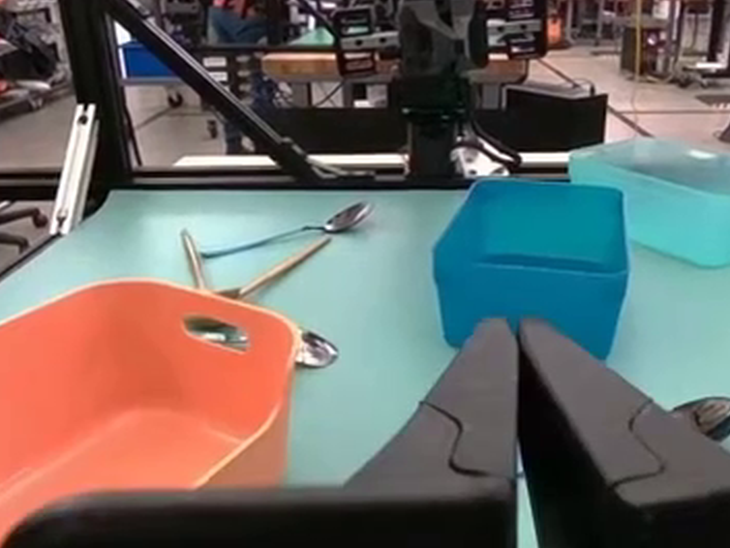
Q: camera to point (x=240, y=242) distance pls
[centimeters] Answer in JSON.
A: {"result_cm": 62.9}
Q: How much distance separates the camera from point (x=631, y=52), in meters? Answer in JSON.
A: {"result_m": 4.461}
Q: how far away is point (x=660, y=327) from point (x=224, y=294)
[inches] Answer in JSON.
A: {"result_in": 12.7}
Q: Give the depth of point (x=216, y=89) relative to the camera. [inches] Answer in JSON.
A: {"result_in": 29.8}
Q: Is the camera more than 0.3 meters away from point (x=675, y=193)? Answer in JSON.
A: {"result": true}
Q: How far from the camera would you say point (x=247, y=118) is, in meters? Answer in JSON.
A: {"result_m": 0.761}
